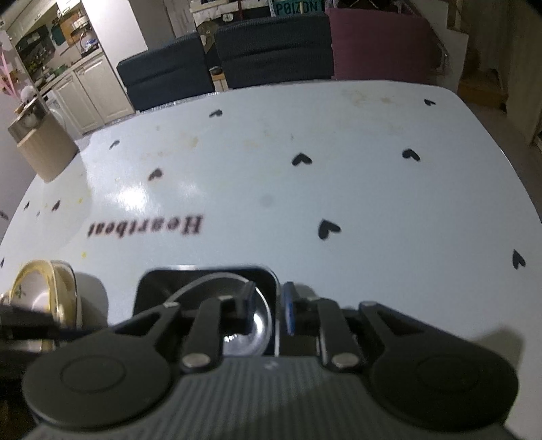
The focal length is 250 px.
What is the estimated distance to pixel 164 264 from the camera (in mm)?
272

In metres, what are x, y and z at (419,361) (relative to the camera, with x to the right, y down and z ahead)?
(0.035, 0.031, 0.047)

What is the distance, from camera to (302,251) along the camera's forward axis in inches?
10.02

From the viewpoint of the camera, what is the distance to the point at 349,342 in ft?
0.195

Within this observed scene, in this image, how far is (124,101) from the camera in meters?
1.891

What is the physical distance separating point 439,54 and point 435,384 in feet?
7.658

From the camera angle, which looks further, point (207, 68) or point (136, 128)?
point (207, 68)

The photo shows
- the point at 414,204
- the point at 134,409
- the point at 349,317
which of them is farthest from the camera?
the point at 414,204

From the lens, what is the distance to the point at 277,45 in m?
0.646

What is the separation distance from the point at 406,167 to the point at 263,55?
2.146 feet

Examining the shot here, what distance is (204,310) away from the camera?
0.078 metres

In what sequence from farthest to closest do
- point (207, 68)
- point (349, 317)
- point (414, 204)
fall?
point (207, 68) → point (414, 204) → point (349, 317)

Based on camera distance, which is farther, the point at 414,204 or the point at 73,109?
the point at 73,109

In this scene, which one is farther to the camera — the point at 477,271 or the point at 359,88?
the point at 359,88

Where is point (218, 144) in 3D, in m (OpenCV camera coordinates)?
(-0.088, -0.136, 0.376)

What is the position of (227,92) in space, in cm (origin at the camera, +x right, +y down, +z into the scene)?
(-9.9, -29.3, 47.4)

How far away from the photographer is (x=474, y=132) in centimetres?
31.5

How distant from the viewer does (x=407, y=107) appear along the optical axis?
36.8cm

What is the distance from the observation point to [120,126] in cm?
50.4

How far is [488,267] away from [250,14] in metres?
1.988

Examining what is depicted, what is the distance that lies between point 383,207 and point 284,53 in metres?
0.689

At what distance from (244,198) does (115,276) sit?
0.198 m

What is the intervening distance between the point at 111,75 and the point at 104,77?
95 mm
